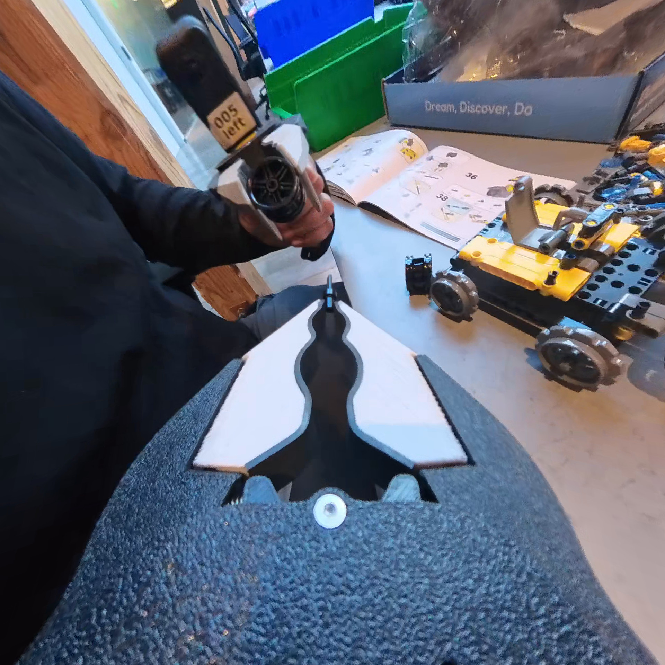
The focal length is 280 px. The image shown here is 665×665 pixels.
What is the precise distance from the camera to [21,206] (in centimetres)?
19.3

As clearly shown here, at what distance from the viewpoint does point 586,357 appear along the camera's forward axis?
0.480 ft

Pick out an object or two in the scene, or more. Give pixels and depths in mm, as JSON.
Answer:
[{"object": "small dark axle pin", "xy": [329, 293], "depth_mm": 150}, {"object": "grey box", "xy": [511, 104], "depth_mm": 315}, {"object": "grey table", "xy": [547, 443], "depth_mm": 153}, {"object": "open instruction booklet", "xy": [414, 180], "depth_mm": 327}]

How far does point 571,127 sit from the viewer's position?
28.9cm

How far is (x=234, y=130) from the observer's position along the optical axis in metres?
0.265

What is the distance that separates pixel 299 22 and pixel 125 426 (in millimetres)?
909

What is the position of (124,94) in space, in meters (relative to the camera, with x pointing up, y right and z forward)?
(0.619, -0.539, 0.724)

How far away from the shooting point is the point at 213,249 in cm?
38.6

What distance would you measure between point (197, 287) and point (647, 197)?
110.1 centimetres

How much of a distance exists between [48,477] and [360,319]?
19.9cm

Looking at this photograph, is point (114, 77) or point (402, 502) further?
point (114, 77)

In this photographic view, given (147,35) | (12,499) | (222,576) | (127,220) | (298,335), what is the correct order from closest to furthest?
(222,576) < (298,335) < (12,499) < (127,220) < (147,35)

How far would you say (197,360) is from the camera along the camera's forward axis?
278 mm

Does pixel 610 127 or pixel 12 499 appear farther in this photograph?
pixel 610 127

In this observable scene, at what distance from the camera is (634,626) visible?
11.0 cm

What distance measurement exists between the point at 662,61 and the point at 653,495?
34.6 centimetres

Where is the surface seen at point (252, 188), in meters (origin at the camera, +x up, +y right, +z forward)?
(0.084, -0.047, 0.163)

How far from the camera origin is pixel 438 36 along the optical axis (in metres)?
0.366
